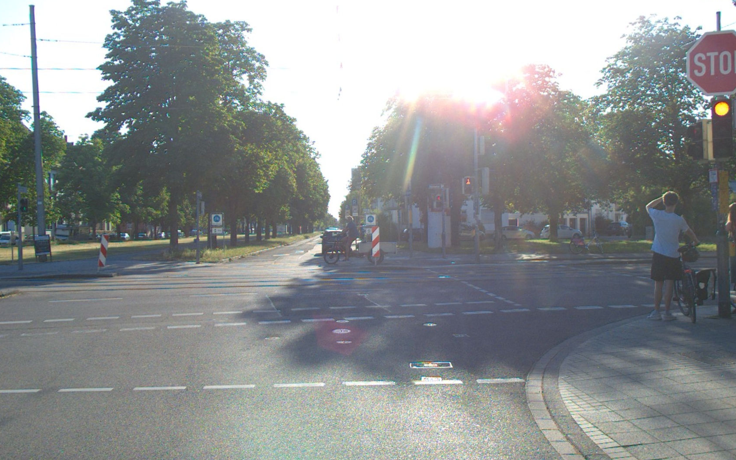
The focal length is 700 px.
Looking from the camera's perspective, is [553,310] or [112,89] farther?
[112,89]

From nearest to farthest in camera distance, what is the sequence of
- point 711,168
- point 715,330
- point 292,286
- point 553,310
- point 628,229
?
point 715,330
point 553,310
point 292,286
point 711,168
point 628,229

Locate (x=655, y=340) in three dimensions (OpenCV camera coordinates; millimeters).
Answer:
(3615, 1326, 8811)

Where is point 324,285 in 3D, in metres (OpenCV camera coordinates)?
(-1.08, 1.29, 17.29)

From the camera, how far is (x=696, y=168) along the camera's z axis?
1268 inches

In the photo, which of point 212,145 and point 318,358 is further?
point 212,145

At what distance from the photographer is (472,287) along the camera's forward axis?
16.2 m

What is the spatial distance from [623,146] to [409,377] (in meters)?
30.5

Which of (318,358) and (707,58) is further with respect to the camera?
(707,58)

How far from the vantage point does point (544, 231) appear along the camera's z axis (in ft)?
216

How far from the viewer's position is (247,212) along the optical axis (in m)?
70.3

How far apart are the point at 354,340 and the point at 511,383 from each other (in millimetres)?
3107

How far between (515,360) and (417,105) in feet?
123

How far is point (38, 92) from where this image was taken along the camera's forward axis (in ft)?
110

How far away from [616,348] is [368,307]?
5.39 metres

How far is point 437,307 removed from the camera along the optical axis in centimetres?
1298

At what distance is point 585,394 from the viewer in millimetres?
6486

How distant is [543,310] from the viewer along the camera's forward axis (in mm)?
12244

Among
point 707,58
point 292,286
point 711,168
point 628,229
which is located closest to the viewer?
point 707,58

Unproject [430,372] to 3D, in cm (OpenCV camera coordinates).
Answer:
(68, 148, 766)

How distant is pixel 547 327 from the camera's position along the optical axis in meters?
10.5

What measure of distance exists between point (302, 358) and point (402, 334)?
6.90ft

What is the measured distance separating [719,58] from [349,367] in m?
7.03
